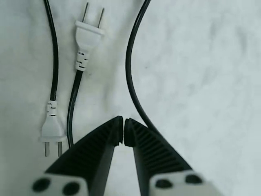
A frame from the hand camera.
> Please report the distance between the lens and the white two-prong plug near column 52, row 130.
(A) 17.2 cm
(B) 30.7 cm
A
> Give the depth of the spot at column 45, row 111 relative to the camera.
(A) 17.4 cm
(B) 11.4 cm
A
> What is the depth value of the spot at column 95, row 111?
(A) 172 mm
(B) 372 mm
A
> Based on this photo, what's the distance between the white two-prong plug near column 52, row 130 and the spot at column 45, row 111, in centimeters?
2.0 cm
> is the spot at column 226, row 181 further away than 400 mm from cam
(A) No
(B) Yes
A
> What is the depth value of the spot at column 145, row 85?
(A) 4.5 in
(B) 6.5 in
B
